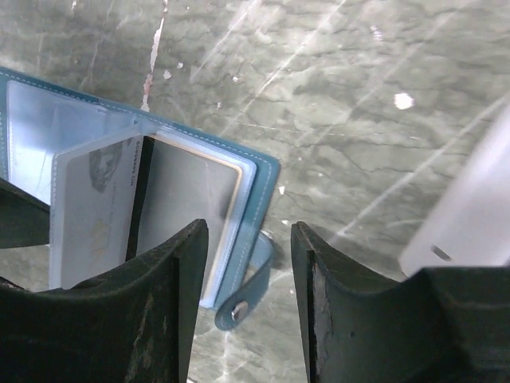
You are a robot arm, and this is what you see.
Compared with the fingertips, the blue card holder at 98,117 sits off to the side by 8 centimetres left.
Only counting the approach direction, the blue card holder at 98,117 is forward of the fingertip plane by 5 centimetres.
